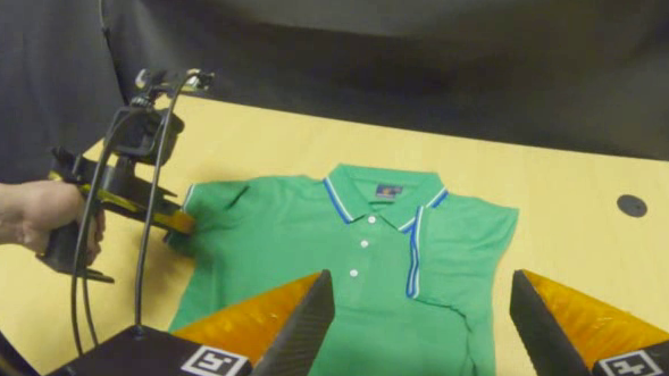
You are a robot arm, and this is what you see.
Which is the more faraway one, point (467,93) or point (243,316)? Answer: point (467,93)
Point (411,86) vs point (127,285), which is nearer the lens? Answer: point (127,285)
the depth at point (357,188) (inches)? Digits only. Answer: 19.1
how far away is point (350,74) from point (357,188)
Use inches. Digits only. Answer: 10.5
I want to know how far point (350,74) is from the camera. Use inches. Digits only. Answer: 24.8
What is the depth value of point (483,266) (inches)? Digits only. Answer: 14.6
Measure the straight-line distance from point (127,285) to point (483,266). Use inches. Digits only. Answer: 16.4
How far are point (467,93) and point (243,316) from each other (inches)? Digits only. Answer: 22.2
